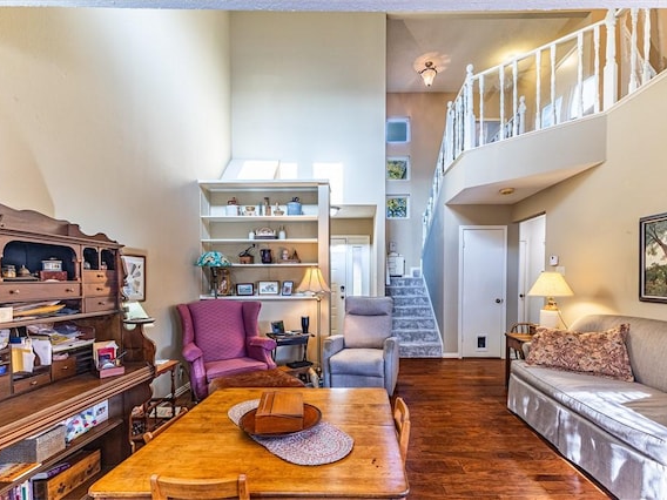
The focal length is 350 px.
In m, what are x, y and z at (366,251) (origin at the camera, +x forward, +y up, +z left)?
(6.66, -0.03, -0.65)

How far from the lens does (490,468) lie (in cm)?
233

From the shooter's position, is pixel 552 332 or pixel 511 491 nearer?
pixel 511 491

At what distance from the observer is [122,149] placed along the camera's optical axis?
2955 mm

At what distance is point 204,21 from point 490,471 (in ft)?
18.3

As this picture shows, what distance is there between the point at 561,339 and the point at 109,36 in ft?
14.5

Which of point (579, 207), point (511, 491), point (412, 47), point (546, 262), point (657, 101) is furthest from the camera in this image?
point (412, 47)

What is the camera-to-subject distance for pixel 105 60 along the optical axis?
2.76 m

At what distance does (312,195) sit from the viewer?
183 inches

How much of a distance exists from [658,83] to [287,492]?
3696mm

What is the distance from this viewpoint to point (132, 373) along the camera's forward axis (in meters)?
2.25

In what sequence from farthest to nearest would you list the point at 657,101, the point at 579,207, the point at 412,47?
1. the point at 412,47
2. the point at 579,207
3. the point at 657,101

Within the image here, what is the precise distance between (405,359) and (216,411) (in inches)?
153

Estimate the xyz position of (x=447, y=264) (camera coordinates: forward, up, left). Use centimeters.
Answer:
(521, -22, -174)

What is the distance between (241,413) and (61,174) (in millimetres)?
1957

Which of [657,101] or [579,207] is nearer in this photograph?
[657,101]

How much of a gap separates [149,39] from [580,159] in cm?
427

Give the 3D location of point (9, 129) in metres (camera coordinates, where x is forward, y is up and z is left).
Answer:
(1.98, 0.66, 1.76)

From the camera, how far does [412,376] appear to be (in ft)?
14.2

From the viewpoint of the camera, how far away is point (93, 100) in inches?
104

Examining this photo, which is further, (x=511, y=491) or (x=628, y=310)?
(x=628, y=310)

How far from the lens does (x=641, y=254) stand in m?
2.76

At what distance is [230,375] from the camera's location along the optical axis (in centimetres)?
323
